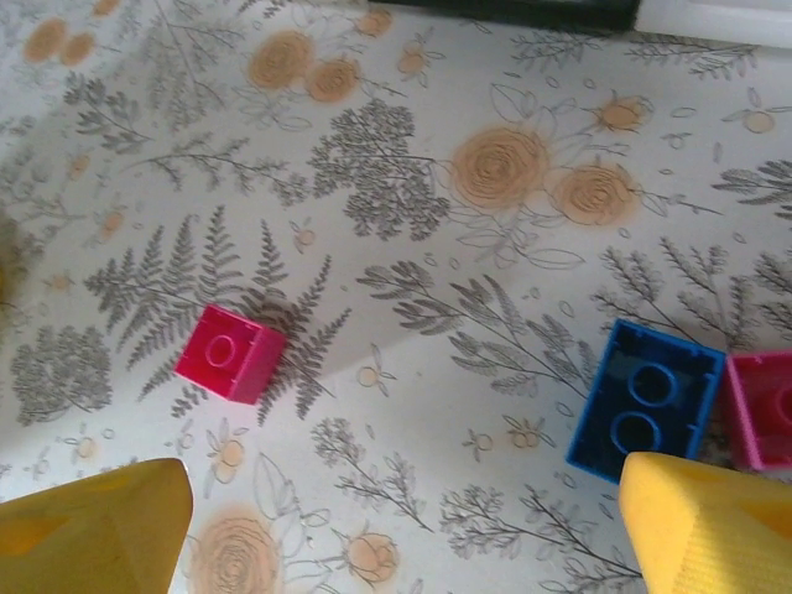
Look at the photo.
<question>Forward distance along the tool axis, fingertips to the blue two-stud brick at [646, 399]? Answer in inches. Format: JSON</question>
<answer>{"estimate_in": 2.0}</answer>
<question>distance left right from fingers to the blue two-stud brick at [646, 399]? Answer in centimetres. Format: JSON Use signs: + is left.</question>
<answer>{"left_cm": -7.6}</answer>
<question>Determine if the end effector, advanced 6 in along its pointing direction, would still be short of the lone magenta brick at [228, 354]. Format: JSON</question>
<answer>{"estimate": false}</answer>
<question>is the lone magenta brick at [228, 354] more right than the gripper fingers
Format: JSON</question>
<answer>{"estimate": false}</answer>
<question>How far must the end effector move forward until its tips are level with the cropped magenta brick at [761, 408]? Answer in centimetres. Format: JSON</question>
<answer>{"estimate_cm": 4.3}</answer>
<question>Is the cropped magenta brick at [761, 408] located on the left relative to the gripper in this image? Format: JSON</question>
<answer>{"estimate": false}</answer>
